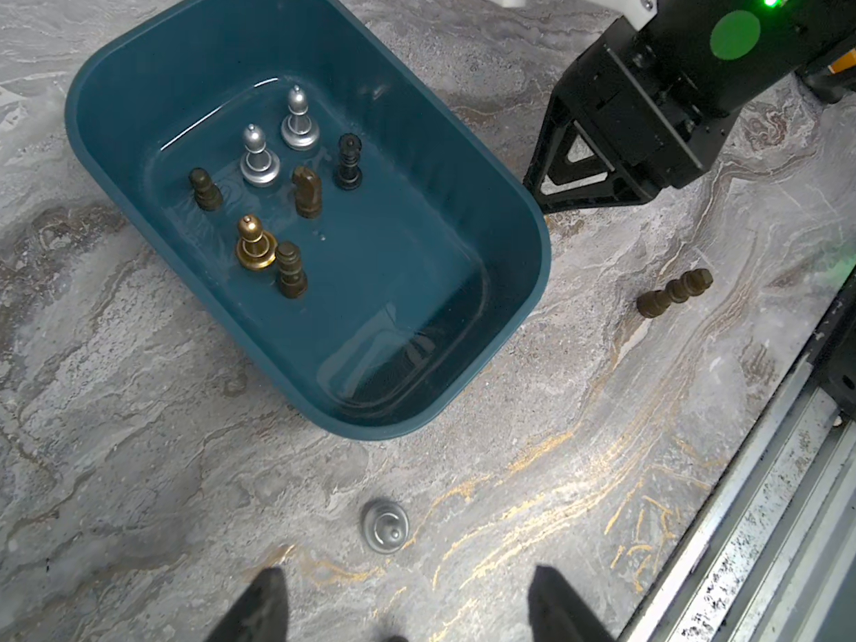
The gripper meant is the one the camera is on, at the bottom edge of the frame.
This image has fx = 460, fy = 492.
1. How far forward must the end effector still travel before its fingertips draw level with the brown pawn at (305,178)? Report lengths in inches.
8.2 inches
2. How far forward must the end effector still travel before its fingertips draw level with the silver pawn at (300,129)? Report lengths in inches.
10.1 inches
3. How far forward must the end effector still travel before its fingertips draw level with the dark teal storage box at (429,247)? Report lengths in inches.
9.1 inches
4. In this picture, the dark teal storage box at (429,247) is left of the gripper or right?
Right
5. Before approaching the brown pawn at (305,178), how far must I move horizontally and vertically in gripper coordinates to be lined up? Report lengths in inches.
2.4 inches left; 1.7 inches up
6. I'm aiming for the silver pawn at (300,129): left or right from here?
Left
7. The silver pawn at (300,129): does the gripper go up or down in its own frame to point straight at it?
Up
